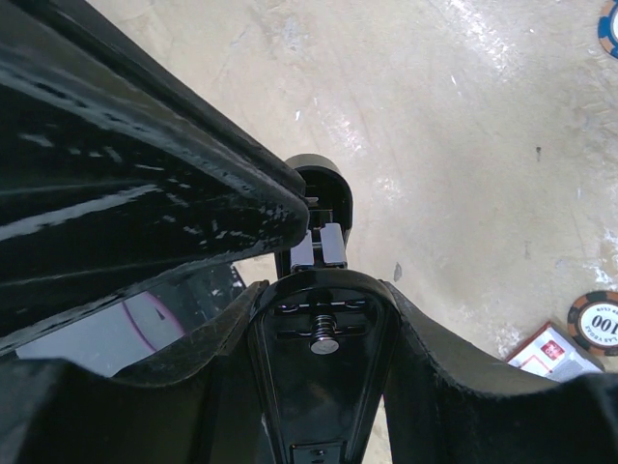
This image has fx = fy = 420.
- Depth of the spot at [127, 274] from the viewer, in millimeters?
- Around 85 mm.
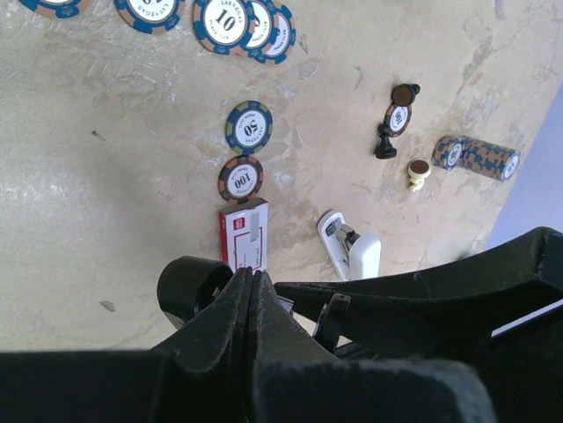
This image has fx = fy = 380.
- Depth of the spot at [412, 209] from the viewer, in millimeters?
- Around 483 mm.
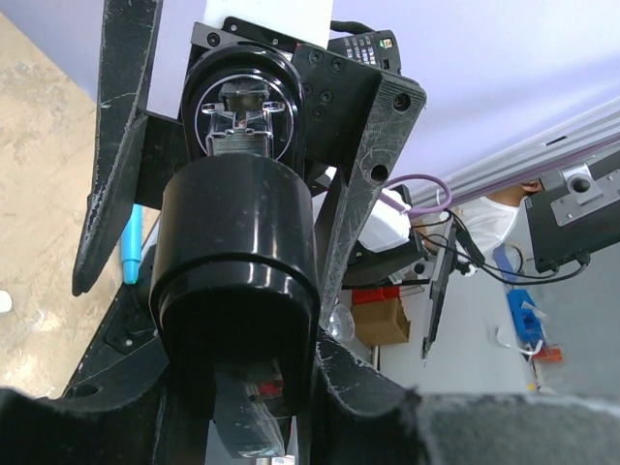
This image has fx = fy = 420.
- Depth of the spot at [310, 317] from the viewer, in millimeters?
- Around 84 mm.
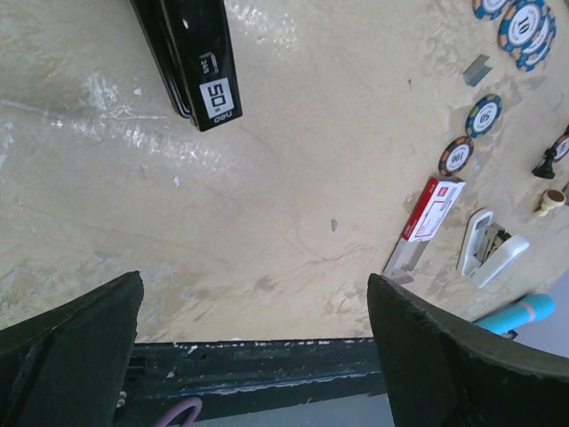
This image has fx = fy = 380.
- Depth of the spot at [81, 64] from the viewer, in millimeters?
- Around 174 mm.
